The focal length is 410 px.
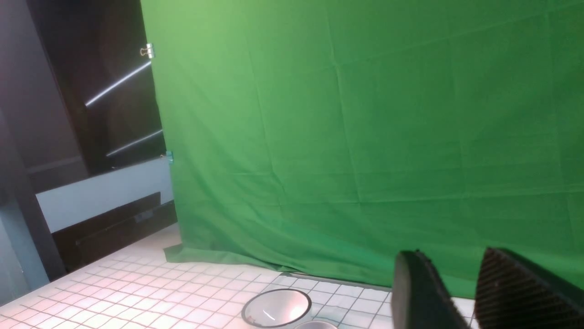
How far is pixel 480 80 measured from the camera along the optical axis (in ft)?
2.088

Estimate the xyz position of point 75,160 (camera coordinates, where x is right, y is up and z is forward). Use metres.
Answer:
(-0.935, 0.050, 1.734)

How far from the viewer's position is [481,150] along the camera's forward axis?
2.156 ft

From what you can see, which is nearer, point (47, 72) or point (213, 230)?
point (213, 230)

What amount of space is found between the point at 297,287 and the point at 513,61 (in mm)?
555

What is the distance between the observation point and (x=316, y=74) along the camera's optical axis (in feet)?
2.545

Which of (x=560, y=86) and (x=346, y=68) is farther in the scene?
(x=346, y=68)

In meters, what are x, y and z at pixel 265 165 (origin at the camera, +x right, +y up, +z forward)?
(-0.074, 0.015, 0.885)

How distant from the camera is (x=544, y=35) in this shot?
581 mm

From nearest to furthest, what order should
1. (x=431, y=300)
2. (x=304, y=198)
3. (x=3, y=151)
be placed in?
(x=431, y=300), (x=304, y=198), (x=3, y=151)

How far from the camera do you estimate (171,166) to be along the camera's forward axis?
103.9cm

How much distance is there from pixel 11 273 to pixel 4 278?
0.036 meters

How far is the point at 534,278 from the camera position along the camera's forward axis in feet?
0.297

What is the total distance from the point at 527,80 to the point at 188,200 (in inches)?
30.30

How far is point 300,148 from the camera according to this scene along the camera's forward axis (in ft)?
2.721

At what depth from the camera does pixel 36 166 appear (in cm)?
163.9

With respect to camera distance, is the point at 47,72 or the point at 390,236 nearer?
the point at 390,236

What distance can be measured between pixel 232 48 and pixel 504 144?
21.72 inches

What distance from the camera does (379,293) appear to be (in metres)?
0.776

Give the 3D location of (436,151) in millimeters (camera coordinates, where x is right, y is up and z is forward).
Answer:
(227, 34, 693)

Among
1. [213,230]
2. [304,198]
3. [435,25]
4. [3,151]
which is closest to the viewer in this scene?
[435,25]

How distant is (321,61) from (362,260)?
386 mm

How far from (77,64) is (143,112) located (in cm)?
32.0
